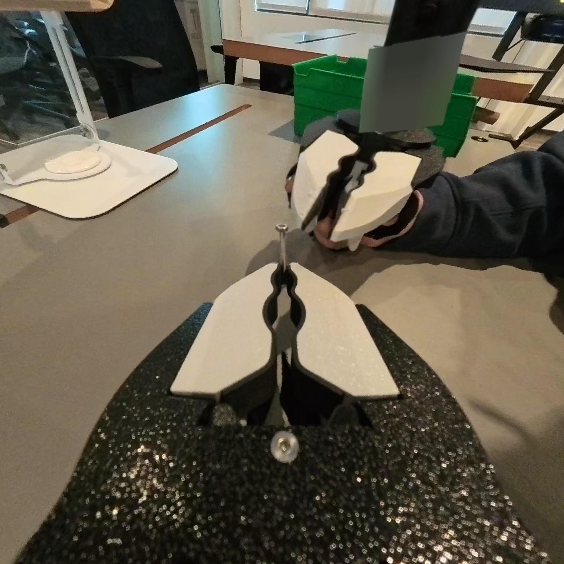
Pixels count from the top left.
<question>So how far away from us is the grey bench @ [122, 274] in this picture, in metres? Leave out the unit.</question>
<answer>0.213</answer>
<question>Give the depth of the spot at pixel [510, 122] relative to the camera. [metres] Leave out the unit.</question>
<answer>2.628</answer>
<question>please estimate depth for the spot at pixel [394, 294]
[metres] Leave out the unit.</question>
<answer>0.220</answer>
<question>Need depth of the spot at pixel [497, 19] from the camera. [metres] Leave out the unit.</question>
<answer>2.470</answer>
<question>Depth check: is the spot at pixel [212, 137] in front of the spot at pixel [290, 105] from the camera's point of view?</question>
<answer>yes</answer>
<question>From this vantage point, how far off is the spot at pixel [291, 137], in metres? Leave out the unit.</question>
<answer>0.464</answer>
<question>Let me check the distance from the spot at pixel [510, 122] to the spot at pixel [290, 105]. [metres] Leave out the unit.</question>
<answer>3.482</answer>
